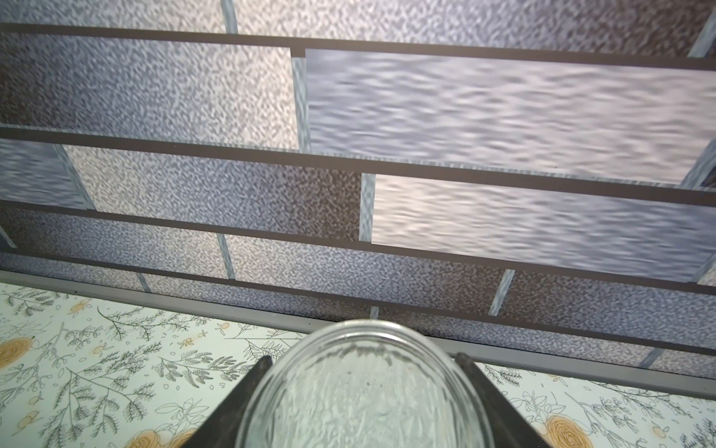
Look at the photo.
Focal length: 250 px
### Given the spot at <449, 294> and the spot at <388, 210>, return the one farther from the camera.
the spot at <449, 294>

### Given the spot at <131, 94> and the spot at <605, 362>, return the one farther from the camera.
the spot at <605, 362>

### Am I right that the spot at <304, 261> is closer to the camera than the spot at <227, 115>, or not? Return a boolean.
false

### What's the distance between the spot at <130, 59> and the spot at <388, 210>? [millimetres]
approx. 281 mm

### what depth is the spot at <130, 59> at
[millimetres]
approx. 234 mm

### The spot at <605, 362> and the spot at <304, 261>: distance? [millimetres]
approx. 421 mm

### What distance is there between the spot at <131, 94> and the spot at <449, 294>? [millimetres]
approx. 403 mm

